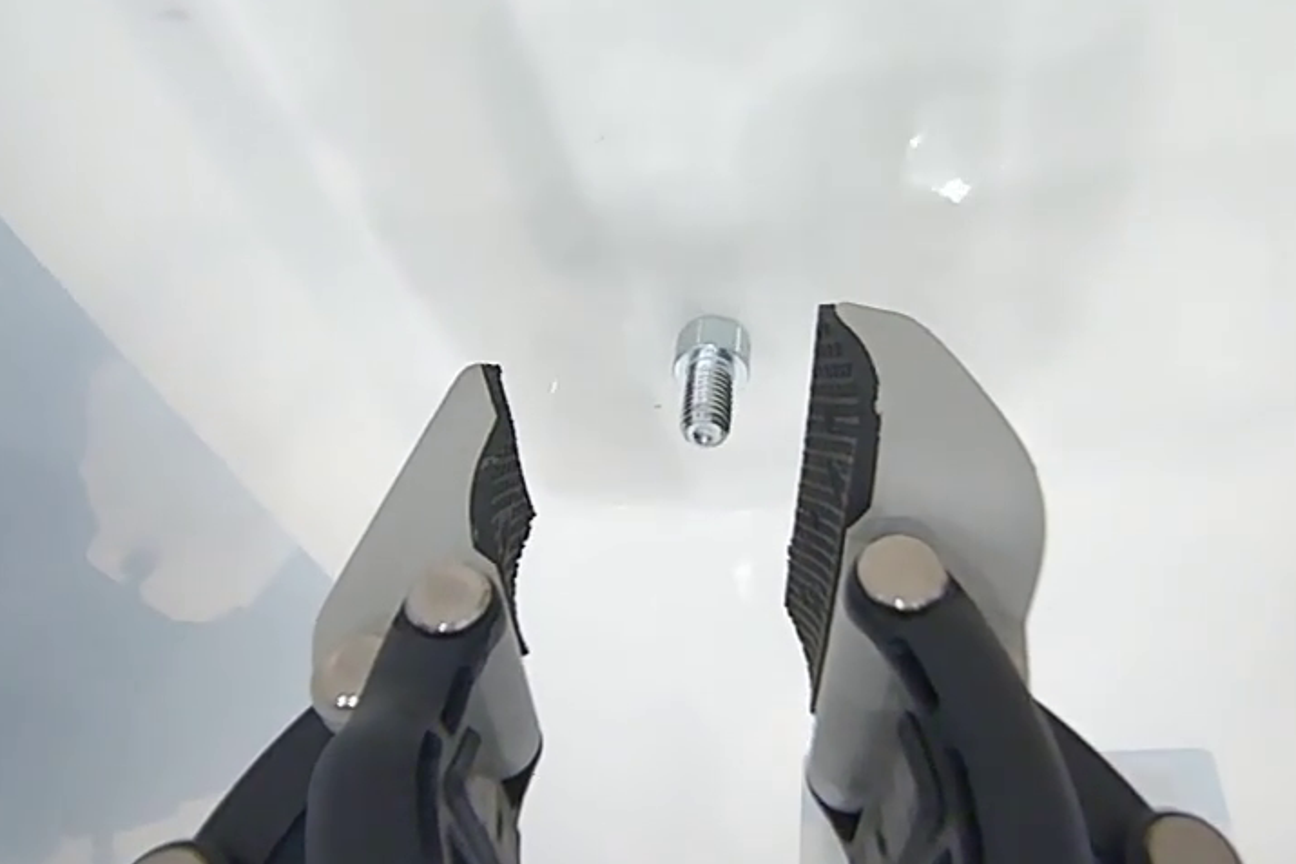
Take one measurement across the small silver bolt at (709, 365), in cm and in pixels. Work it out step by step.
Real size: about 2.2 cm
Edge pixels: (696, 447), (718, 316)
Size in pixels = sqrt((718 - 696)^2 + (447 - 316)^2) = 133 px
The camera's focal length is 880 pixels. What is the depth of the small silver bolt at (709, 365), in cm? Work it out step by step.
Depth = focal length * real size / size in pixels = 880 * 2.2 / 133 = 14.6 cm
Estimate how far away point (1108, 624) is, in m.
0.20
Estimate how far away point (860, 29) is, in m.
0.11
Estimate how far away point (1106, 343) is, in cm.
14.0
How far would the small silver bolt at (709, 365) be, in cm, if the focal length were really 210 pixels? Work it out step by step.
Depth = focal length * real size / size in pixels = 210 * 2.2 / 133 = 3.5 cm
